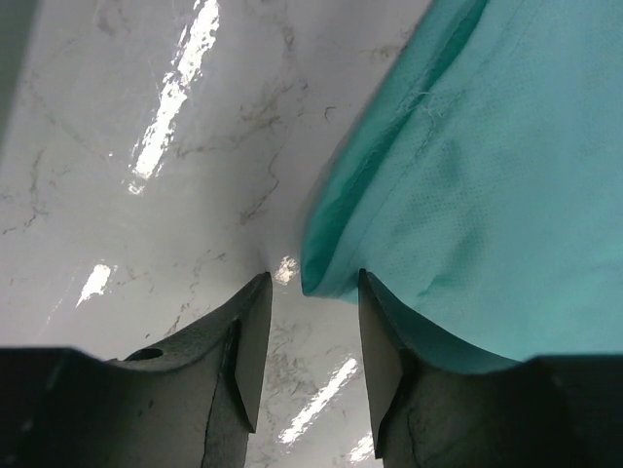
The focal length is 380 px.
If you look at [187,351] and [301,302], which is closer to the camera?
[187,351]

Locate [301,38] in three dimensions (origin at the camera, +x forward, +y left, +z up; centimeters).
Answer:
(11.3, 0.5, 5.9)

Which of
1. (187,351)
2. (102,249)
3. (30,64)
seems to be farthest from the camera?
(102,249)

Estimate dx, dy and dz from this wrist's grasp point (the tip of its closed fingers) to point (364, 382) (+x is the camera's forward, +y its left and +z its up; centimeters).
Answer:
(3.7, -2.5, -5.3)

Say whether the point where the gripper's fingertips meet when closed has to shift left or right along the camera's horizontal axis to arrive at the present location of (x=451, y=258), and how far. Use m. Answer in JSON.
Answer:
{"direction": "right", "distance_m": 0.056}

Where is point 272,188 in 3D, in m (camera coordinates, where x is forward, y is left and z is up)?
(0.134, 0.016, 0.016)

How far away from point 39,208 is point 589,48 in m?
0.191

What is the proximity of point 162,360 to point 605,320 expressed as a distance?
0.204 meters

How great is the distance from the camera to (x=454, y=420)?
0.053 meters

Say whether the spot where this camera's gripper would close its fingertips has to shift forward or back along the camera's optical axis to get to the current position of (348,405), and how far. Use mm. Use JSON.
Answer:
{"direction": "forward", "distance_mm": 44}

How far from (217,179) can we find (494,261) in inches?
4.54

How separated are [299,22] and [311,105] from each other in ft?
0.078

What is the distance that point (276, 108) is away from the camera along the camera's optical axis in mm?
122

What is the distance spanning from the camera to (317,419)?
19.6cm

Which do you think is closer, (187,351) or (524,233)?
(187,351)

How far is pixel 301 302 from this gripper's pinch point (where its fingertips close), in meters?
0.015

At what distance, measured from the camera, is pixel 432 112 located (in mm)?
126

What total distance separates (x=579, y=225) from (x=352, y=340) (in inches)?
4.20

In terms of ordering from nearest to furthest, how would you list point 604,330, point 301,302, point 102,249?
point 102,249, point 301,302, point 604,330

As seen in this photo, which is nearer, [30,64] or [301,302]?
[30,64]

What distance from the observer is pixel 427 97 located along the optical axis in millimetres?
124

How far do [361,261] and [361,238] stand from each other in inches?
0.42

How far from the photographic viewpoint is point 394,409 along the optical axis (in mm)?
79

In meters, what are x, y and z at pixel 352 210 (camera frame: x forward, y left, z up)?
(0.138, -0.013, 0.009)

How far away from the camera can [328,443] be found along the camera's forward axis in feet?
0.678

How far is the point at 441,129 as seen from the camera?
0.424 feet

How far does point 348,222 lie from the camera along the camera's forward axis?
0.139m
